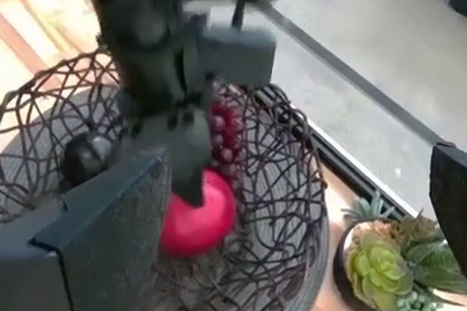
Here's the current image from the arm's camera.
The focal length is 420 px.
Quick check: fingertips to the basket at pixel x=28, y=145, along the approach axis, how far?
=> 313 millimetres
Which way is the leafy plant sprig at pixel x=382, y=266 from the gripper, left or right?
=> right
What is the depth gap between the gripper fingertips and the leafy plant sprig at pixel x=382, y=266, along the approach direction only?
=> 212 millimetres
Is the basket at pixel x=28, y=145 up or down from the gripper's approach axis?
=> down
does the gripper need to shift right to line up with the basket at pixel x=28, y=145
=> no
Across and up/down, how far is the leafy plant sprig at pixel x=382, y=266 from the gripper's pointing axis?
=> right by 93 millimetres, down by 226 millimetres
